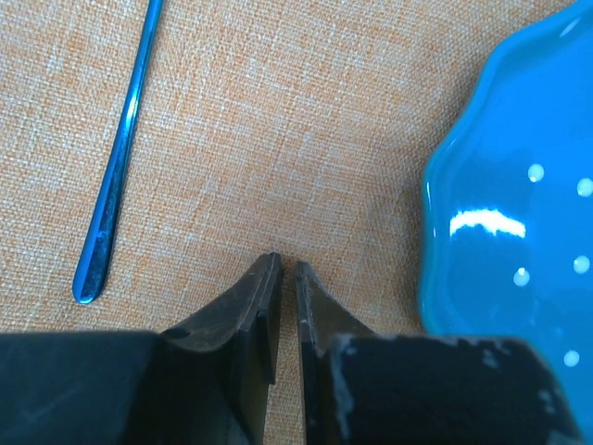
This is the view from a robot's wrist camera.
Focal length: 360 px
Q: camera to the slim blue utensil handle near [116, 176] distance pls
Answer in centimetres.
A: 13.7 centimetres
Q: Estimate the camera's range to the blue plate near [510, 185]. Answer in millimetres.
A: 145 millimetres
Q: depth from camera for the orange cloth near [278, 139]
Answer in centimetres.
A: 14.3 centimetres
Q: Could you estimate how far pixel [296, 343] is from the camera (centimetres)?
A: 15.2 centimetres
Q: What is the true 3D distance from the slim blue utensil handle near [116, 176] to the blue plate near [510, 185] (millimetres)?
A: 157 millimetres
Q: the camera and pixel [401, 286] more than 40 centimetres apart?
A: no
